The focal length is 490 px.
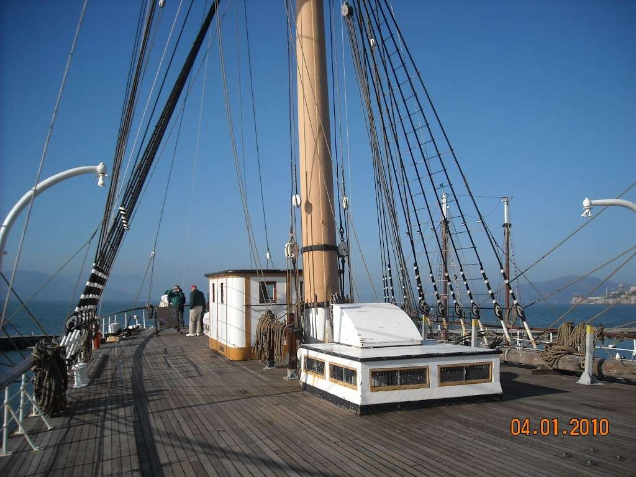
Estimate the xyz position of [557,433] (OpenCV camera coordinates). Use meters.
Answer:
(2.82, 2.30, 5.79)

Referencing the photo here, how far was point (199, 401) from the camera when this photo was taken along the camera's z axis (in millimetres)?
7879

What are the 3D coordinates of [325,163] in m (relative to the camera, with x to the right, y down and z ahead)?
(0.16, -1.54, 10.13)

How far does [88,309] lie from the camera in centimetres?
1115

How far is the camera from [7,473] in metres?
5.00

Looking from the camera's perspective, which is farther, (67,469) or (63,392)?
(63,392)

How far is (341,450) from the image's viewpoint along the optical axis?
5363mm

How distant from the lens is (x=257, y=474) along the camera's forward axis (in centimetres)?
475

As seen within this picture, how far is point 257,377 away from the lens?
995 centimetres

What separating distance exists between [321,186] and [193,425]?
5.40 m

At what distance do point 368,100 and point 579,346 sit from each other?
24.5 feet

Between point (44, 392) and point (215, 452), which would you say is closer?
point (215, 452)

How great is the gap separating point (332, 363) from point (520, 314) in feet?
20.2

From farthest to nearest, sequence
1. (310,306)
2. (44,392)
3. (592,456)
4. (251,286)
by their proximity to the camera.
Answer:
(251,286), (310,306), (44,392), (592,456)

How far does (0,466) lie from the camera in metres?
5.20

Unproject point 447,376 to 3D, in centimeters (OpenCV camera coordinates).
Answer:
(193, 205, 734)

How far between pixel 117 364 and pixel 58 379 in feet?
17.0

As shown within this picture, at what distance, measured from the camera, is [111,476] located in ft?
15.7

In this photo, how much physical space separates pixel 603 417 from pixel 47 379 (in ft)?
25.3

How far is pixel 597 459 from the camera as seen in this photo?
493 centimetres

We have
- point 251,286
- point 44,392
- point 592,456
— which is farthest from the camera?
point 251,286

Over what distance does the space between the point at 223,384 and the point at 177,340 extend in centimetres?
875
